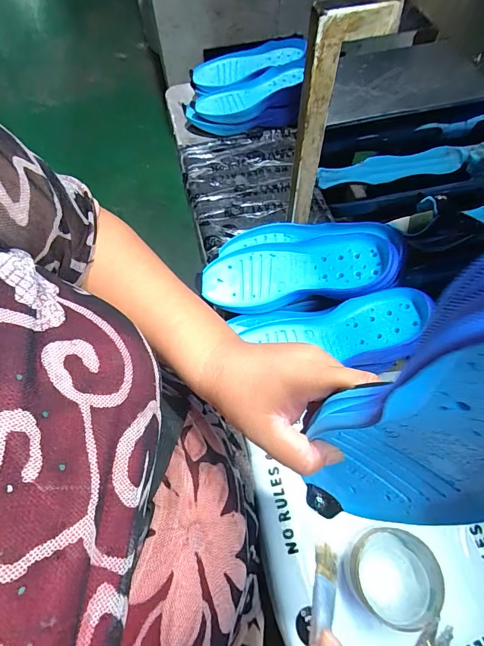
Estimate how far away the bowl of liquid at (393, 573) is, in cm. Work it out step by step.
Edge pixels: (393, 528), (394, 629)
True size ≈ 10.4 cm
Size in the image = sqrt((394 - 393)^2 + (629 - 528)^2) = 101 px
Focal length ≈ 360 px
Depth = focal length * true size / size in the image = 360 * 10.4 / 101 = 37.1 cm
